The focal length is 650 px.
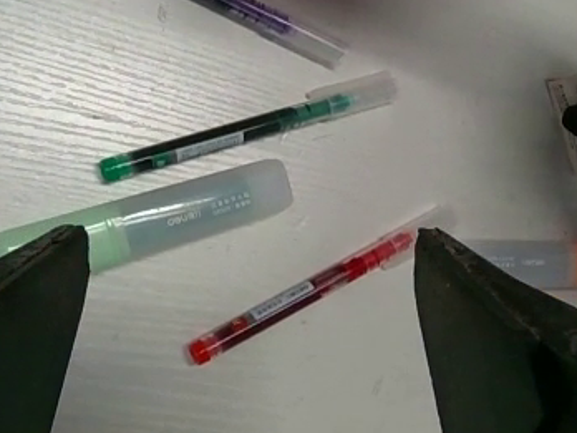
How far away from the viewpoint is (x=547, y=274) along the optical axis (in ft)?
1.11

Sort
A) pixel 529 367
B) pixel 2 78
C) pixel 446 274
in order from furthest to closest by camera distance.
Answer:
pixel 2 78
pixel 446 274
pixel 529 367

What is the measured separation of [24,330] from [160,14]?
184 millimetres

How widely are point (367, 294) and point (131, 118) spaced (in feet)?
0.44

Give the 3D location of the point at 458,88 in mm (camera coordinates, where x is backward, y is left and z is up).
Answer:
(-330, -86, 65)

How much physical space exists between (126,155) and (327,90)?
0.10 m

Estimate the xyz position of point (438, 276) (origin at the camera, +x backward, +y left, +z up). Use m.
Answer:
(-0.128, -0.029, -0.011)

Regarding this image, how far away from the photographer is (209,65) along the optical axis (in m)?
0.27

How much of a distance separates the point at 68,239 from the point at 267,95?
163 mm

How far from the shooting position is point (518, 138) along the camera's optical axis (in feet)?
1.14

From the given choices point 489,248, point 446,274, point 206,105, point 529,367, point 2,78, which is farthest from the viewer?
point 489,248

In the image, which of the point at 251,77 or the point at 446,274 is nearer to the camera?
the point at 446,274

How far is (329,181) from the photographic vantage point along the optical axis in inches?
11.71

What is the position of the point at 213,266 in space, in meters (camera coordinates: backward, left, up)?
(-0.274, 0.032, -0.020)

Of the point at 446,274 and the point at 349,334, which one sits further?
the point at 349,334

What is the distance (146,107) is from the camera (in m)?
0.26

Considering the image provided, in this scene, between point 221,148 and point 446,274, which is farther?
point 221,148

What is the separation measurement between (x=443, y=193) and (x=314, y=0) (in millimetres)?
113

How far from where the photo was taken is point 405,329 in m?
0.31

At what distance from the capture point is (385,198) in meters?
0.31

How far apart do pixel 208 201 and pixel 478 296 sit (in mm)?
179

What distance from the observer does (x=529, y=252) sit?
33.9 centimetres

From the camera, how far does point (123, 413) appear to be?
0.846 feet
